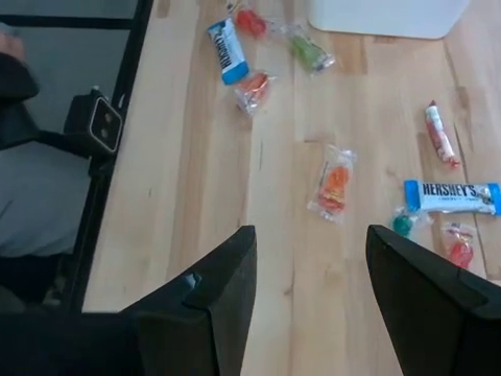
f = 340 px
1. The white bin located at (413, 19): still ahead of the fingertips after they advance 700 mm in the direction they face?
No
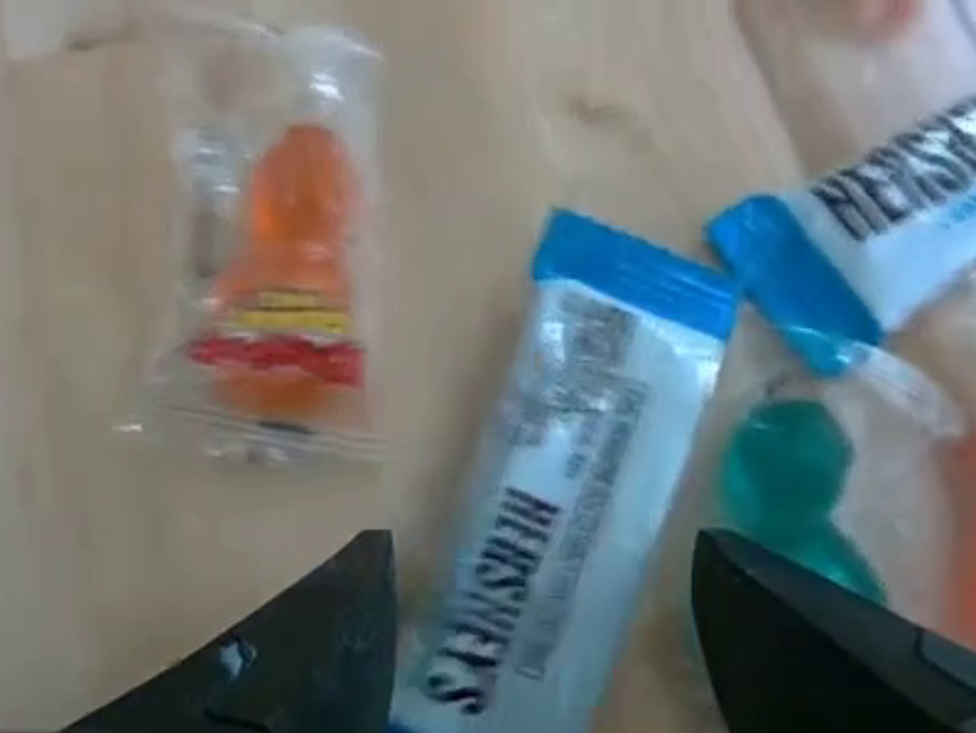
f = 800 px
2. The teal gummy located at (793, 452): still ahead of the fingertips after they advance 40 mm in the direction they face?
No
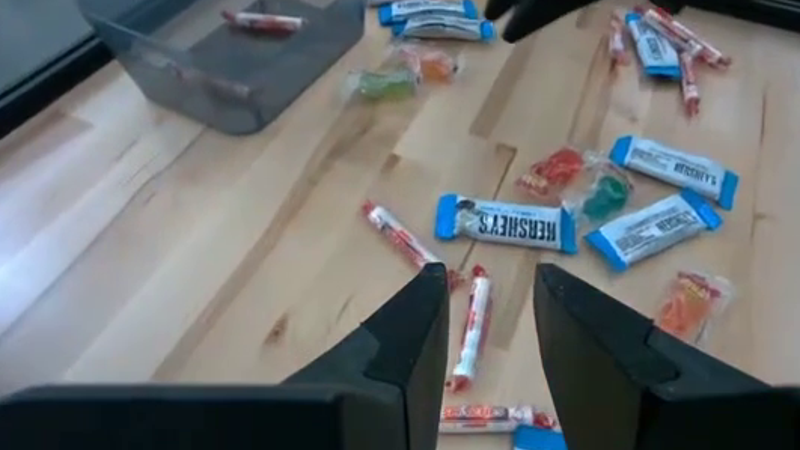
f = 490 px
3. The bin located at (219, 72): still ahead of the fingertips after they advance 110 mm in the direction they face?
Yes
